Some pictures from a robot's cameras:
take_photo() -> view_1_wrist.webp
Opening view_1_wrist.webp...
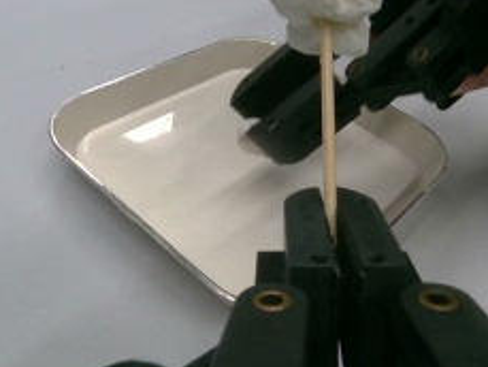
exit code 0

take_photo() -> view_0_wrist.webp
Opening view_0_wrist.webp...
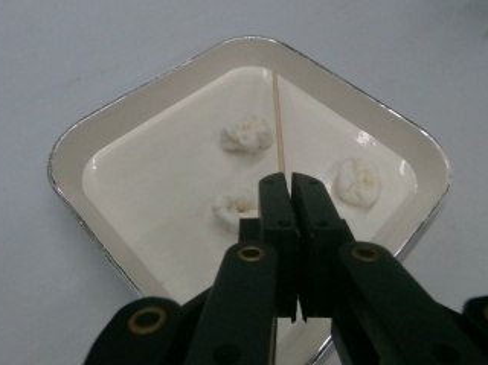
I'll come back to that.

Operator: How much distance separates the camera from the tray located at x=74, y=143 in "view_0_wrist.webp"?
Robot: 16.3 cm
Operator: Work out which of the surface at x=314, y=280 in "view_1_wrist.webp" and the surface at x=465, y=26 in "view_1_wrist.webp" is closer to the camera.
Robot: the surface at x=314, y=280 in "view_1_wrist.webp"
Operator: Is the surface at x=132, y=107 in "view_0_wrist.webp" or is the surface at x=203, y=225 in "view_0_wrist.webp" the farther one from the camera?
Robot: the surface at x=132, y=107 in "view_0_wrist.webp"
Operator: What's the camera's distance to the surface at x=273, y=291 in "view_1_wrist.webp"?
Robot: 7.2 cm
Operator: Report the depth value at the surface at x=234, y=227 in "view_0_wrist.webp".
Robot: 14.4 cm
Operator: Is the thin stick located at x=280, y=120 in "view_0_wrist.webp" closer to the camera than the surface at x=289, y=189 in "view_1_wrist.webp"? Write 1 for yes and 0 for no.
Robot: 1
